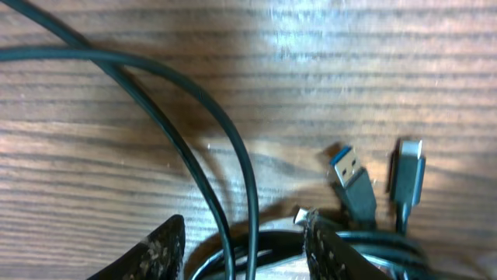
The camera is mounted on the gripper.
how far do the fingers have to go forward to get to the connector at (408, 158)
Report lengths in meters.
0.025 metres
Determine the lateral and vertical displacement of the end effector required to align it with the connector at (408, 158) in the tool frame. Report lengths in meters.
right: 0.071 metres; up: 0.017 metres
